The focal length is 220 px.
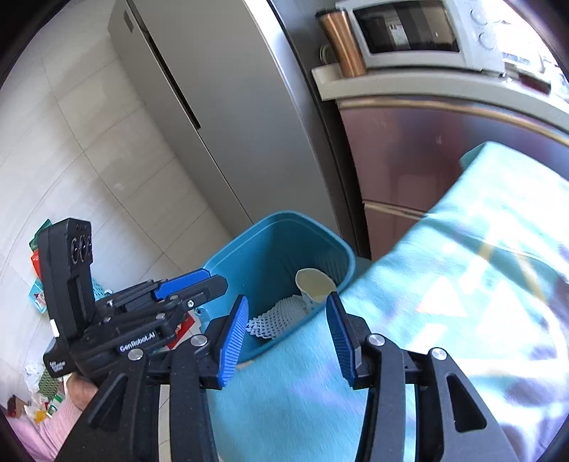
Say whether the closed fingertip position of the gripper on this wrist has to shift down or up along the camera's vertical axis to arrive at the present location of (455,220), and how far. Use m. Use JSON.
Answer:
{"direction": "up", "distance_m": 0.059}

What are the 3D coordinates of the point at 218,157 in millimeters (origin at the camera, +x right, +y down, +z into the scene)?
(-273, -360, 805)

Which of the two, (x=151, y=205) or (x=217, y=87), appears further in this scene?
(x=151, y=205)

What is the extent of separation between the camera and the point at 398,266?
0.482 feet

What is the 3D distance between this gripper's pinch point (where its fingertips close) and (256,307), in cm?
29.9

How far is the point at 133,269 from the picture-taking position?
1080mm

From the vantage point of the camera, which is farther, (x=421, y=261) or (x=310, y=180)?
(x=310, y=180)

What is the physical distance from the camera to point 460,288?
0.114 m

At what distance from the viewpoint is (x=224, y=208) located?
3.928 feet

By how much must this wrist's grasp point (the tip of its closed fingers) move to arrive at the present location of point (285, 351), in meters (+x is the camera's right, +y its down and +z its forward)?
(-0.002, 0.036, 0.010)

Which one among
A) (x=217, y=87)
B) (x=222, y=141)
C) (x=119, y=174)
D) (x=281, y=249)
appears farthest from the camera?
(x=119, y=174)

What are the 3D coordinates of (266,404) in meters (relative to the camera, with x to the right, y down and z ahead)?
(-0.012, 0.104, 0.116)

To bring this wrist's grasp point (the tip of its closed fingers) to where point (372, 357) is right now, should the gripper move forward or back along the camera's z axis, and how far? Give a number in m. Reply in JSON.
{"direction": "back", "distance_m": 0.058}

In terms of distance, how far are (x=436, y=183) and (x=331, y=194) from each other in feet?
0.985

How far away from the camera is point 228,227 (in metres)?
1.411

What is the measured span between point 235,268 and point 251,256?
3.4cm

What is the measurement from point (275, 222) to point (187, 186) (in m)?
1.080

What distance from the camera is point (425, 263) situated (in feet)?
0.453

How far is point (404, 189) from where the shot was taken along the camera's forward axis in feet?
1.694

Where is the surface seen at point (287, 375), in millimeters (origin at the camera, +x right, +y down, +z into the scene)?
(1, 85, 127)

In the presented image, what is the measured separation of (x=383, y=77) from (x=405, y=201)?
1.128 feet

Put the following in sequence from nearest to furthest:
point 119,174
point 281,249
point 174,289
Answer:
point 174,289, point 281,249, point 119,174

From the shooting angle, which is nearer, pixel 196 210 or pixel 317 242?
pixel 317 242

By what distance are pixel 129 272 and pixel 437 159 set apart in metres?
1.493

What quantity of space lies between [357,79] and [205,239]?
1.282 metres

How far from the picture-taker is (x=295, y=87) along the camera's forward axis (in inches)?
15.97

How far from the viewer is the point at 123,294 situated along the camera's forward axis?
0.560 ft
